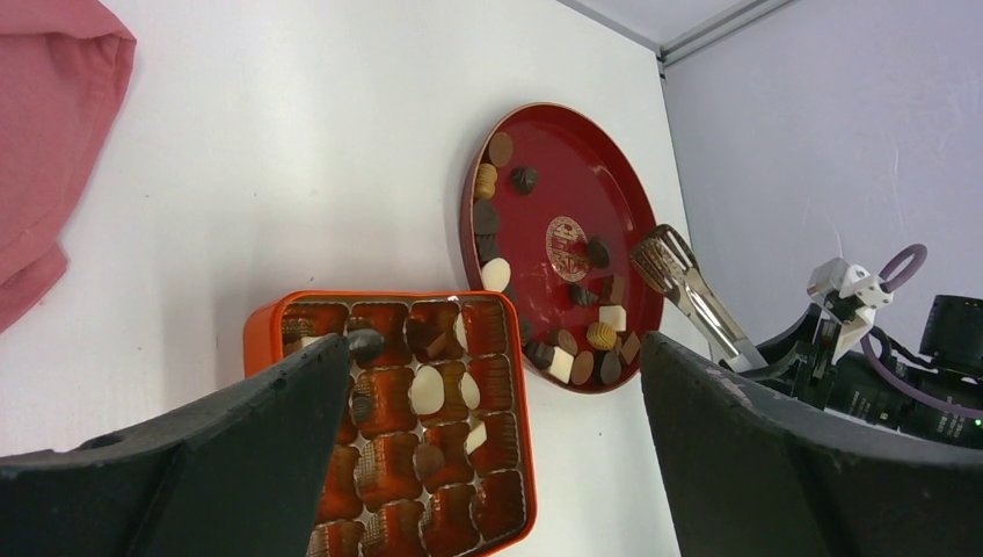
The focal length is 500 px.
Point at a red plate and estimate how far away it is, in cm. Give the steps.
Pixel: (588, 197)
Opposite edges: (544, 104), (568, 330)
Apparent size = √((568 − 544)² + (330 − 104)²) = 227 px
True size ≈ 23.5 cm
Distance = focal length × true size ÷ apparent size = 500 × 23.5 ÷ 227 = 51.8 cm
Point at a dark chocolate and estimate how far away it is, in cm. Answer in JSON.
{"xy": [486, 221], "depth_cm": 43.9}
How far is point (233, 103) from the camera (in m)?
0.332
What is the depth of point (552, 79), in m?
0.573
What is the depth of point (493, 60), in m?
0.512
